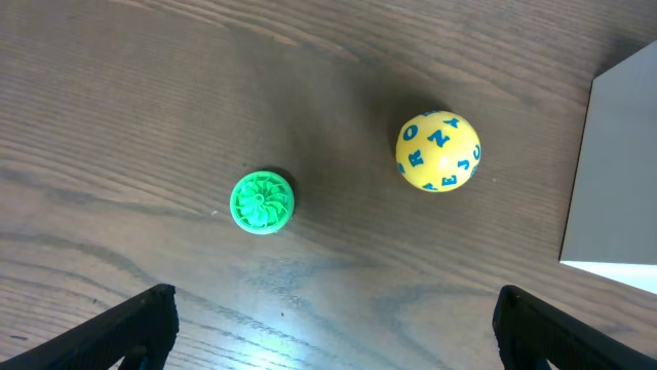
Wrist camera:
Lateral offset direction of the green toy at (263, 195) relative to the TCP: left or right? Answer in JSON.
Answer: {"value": "left"}
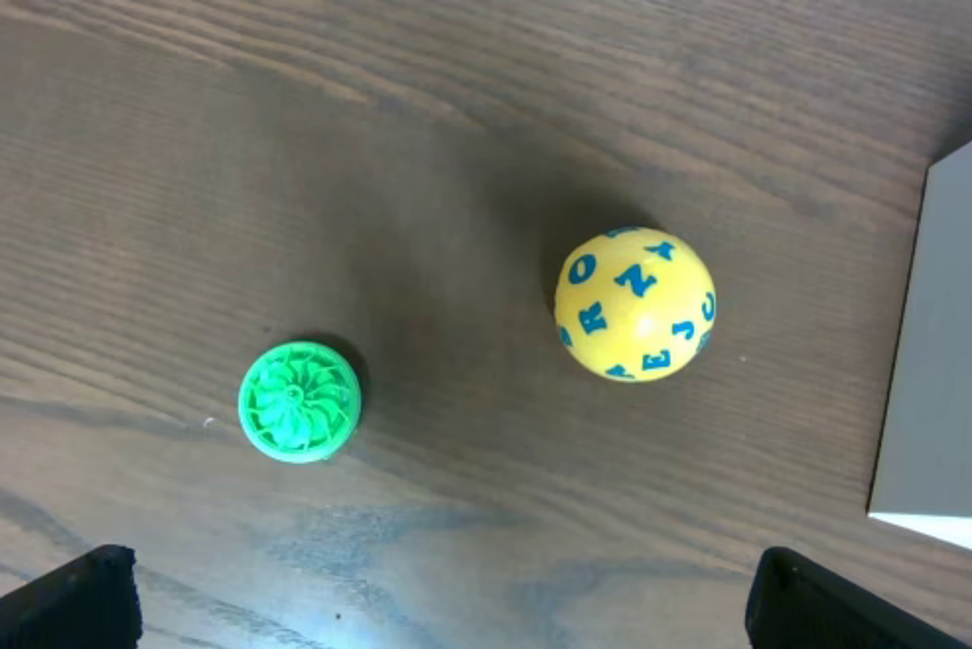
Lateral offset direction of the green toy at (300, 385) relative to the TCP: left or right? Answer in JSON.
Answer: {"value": "left"}
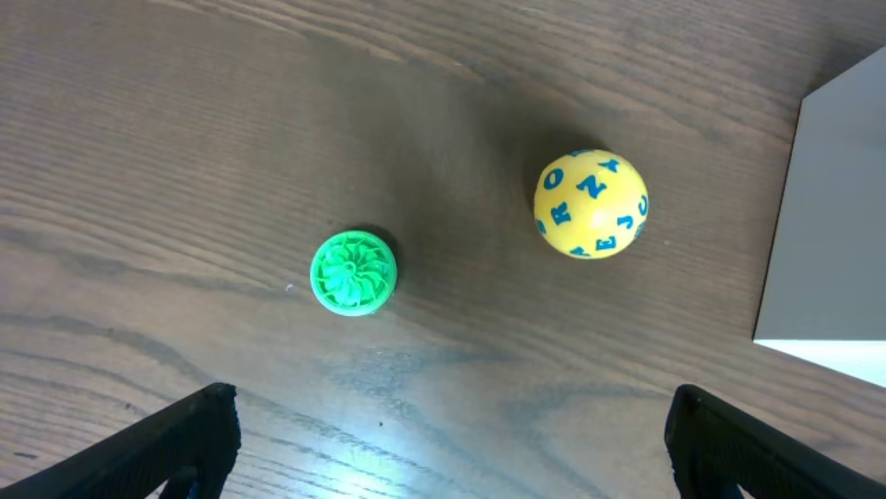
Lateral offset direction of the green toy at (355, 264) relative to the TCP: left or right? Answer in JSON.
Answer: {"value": "left"}
